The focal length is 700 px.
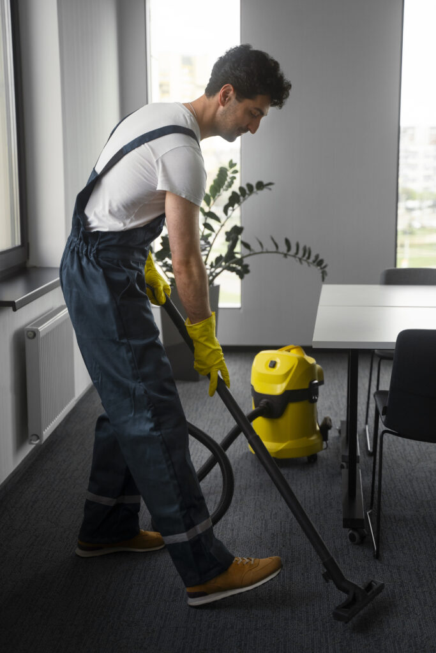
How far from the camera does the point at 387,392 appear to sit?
7.99 feet

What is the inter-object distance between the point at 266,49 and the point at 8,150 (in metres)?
2.05

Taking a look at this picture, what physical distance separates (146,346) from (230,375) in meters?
2.38

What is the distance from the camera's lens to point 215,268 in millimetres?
4086

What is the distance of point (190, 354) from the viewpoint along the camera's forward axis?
414cm

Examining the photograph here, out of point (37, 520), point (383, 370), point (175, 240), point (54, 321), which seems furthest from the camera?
point (383, 370)

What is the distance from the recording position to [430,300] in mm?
2826

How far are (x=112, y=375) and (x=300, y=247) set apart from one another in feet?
9.65

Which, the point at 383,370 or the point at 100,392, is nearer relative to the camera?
the point at 100,392

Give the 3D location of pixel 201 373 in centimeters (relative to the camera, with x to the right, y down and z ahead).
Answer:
(-5, 13, 200)

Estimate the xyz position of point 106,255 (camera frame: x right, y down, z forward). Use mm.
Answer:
(-291, -186, 1840)

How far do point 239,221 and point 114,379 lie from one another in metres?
2.96

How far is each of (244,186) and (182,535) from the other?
10.3 ft

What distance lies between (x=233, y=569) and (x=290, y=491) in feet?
0.89

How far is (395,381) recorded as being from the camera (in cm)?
207

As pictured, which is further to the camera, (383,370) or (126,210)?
(383,370)

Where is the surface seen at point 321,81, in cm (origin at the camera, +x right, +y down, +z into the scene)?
(65, -155, 444)

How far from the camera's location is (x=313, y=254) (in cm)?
462

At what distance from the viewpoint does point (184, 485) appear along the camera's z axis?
6.07ft

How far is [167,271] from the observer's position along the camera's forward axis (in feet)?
13.1

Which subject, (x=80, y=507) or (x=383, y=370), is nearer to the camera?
(x=80, y=507)

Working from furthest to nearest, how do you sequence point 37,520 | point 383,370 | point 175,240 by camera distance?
1. point 383,370
2. point 37,520
3. point 175,240

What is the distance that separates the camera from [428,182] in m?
4.62
